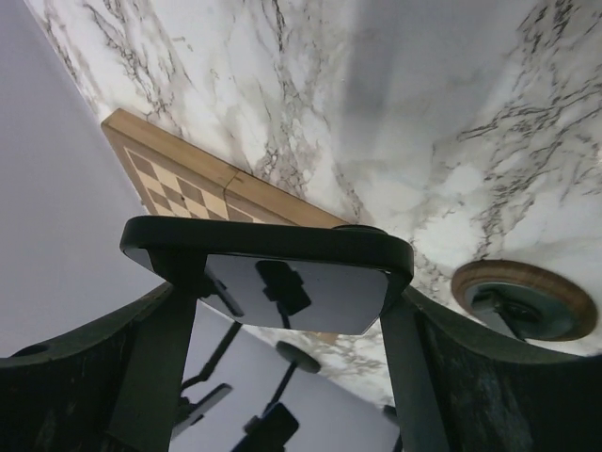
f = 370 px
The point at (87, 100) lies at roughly 0.381 m from the camera.
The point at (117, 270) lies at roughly 0.581 m from the camera.
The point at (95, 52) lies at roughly 0.298 m from the camera.
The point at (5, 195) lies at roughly 0.364 m from the camera.
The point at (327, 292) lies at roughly 0.110 m from the camera.
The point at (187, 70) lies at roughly 0.258 m from the camera.
